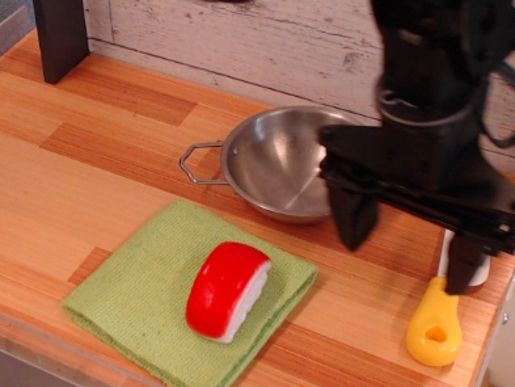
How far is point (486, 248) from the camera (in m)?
0.34
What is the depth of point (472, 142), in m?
0.36
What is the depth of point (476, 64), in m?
0.29
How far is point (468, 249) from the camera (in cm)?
35.0
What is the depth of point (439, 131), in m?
0.32
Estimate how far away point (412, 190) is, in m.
0.35
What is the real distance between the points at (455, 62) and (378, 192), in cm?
9.5
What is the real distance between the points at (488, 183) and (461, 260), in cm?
3.8
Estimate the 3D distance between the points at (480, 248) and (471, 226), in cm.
1.0
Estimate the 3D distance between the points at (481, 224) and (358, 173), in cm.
6.3
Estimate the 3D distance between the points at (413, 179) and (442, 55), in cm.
7.2
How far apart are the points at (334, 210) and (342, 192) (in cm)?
1.7
